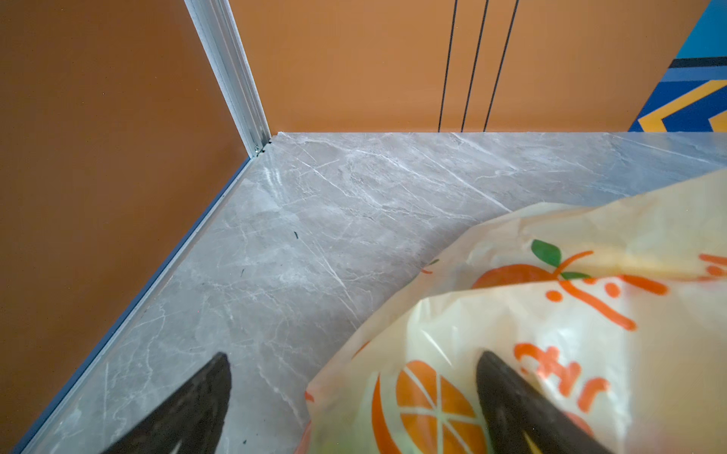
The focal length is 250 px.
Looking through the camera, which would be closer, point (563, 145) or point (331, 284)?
point (331, 284)

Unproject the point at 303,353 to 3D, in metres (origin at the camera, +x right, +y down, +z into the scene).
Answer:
(-0.041, 0.097, 0.203)

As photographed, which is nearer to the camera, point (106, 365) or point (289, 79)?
point (106, 365)

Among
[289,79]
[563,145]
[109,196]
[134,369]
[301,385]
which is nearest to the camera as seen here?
[301,385]

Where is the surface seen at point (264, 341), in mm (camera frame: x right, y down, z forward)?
(-75, 92, 212)

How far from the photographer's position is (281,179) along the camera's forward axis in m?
0.370

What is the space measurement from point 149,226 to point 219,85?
0.238 meters

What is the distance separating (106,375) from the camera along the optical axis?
0.208 m

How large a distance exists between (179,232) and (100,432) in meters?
0.222

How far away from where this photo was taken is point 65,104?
23.1cm

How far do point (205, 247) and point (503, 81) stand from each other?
458mm

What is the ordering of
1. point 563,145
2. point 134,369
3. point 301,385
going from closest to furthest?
point 301,385 → point 134,369 → point 563,145

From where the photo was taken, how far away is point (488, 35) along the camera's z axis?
344 millimetres

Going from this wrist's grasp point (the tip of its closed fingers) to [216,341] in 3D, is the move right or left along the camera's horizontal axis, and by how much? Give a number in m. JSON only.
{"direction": "left", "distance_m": 0.117}

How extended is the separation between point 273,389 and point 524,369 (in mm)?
170

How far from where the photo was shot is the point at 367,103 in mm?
433

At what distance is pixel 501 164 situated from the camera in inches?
13.45

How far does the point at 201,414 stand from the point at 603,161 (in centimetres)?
45.7

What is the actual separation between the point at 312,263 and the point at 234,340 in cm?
9.2

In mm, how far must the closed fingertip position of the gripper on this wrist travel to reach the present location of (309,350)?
124

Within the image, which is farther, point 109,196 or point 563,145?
point 563,145

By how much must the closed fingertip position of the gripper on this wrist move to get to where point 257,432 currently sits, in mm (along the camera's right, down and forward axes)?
(-65, 81, 78)

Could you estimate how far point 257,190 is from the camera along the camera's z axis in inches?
13.97

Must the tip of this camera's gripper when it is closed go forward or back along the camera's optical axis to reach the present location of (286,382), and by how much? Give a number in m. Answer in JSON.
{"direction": "forward", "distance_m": 0.096}

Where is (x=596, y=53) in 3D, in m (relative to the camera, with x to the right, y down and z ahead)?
(0.320, -0.209, 0.335)

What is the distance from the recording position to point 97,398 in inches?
7.72

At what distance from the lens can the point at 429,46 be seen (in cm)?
36.5
